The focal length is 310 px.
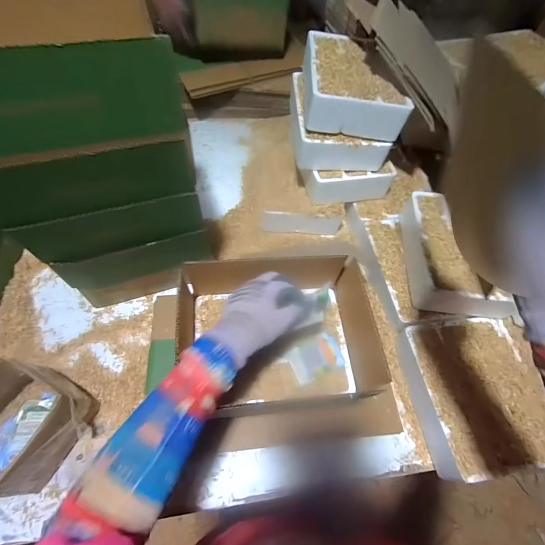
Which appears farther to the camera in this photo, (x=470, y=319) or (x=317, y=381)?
(x=470, y=319)

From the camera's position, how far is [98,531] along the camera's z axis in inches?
8.84

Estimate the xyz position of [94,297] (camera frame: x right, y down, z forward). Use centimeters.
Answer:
(-33.3, 4.7, 57.9)

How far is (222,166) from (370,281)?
51.3cm

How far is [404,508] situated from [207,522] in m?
0.657

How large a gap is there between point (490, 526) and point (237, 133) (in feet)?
4.984

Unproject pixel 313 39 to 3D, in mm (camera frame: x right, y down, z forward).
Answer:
(84, -476, 633)

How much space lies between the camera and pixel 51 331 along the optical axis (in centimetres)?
59.3

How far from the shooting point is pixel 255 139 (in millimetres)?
925

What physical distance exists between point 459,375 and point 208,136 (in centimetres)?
87.2

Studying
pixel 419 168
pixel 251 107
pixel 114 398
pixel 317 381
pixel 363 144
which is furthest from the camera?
pixel 251 107

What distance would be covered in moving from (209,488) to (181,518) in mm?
747

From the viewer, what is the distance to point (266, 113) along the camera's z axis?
94.9cm

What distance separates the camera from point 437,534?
1005 mm

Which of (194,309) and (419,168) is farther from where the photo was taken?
(419,168)

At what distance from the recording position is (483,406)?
1.612 feet

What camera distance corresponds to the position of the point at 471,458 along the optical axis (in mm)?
461

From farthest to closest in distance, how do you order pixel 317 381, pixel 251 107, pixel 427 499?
pixel 427 499 > pixel 251 107 > pixel 317 381

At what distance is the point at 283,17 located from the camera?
913mm

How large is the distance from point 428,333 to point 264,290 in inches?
14.67

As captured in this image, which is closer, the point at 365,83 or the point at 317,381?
the point at 317,381

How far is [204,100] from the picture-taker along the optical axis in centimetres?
92.9

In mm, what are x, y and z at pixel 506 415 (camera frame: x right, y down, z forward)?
(386, 236, 511)
